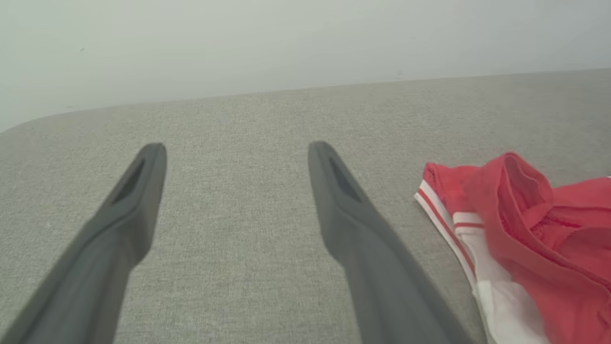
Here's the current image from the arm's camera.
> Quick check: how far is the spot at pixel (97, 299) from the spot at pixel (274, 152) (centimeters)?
29.3 centimeters.
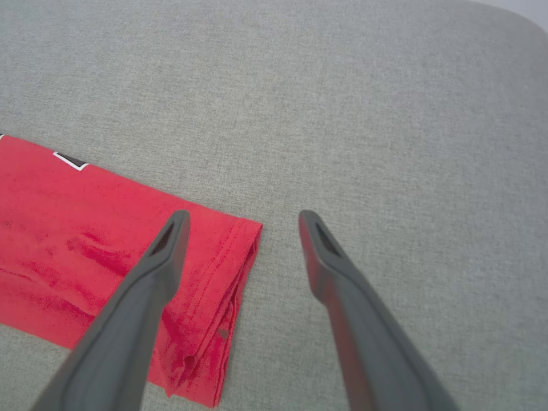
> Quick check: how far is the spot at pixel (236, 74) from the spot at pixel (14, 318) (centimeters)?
26.5 centimeters.
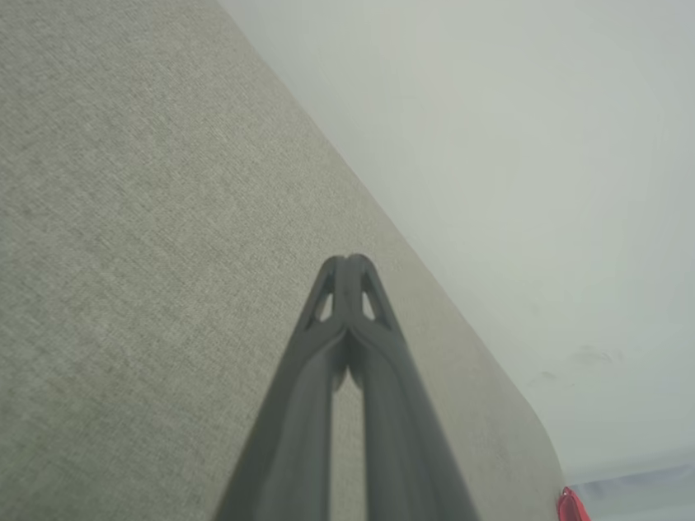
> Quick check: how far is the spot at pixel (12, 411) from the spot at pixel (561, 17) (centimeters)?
62.4 centimeters.
